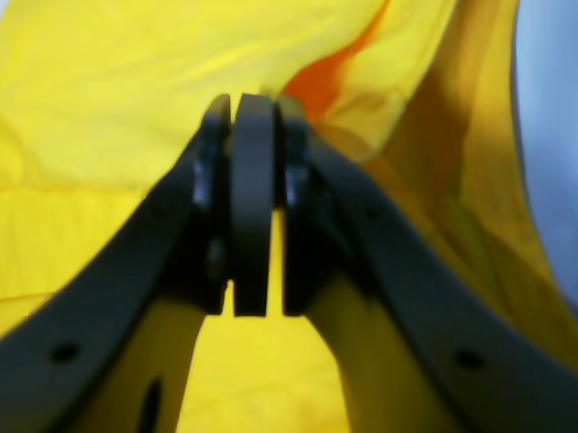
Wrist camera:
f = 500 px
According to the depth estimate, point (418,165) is 0.178 m from the camera.
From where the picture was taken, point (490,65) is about 0.186 m away.
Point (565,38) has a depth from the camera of 0.176 m.
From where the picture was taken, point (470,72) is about 0.184 m away.
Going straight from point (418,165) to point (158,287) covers 0.128 m.
